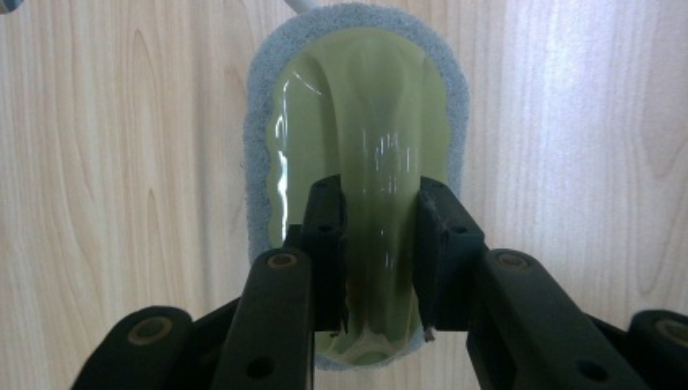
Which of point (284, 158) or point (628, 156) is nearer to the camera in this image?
point (284, 158)

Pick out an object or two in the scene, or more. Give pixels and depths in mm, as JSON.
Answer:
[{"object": "scrubbing sponge", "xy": [357, 122], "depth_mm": 93}]

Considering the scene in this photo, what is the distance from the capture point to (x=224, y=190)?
21.7 cm

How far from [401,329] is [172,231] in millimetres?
184

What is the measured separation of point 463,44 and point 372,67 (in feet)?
0.353

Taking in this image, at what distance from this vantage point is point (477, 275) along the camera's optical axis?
0.075 m

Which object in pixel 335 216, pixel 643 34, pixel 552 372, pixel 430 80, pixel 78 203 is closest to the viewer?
pixel 552 372

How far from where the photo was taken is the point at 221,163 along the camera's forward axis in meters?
0.215

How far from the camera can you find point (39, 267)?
0.846ft

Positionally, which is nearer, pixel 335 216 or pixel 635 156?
pixel 335 216

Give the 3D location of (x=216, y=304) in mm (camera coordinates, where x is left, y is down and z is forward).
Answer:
(84, 72, 231)

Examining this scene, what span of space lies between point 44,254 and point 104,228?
6.0 cm

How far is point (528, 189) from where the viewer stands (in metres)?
0.180

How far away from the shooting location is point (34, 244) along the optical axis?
0.838ft

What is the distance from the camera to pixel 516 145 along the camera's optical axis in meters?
0.178

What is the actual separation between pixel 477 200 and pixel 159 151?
0.193m

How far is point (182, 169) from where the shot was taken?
221 millimetres

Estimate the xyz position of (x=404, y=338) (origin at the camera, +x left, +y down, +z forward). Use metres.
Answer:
(-0.017, 0.041, 0.100)
